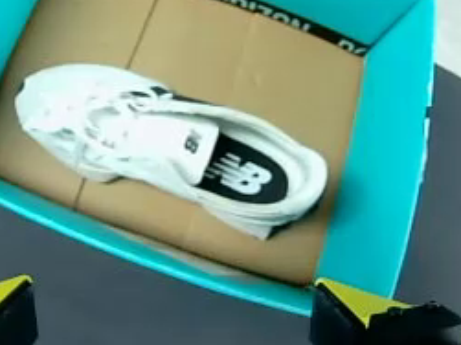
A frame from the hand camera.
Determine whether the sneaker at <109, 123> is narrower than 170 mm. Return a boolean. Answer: True
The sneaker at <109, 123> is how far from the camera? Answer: ~31.2 cm.
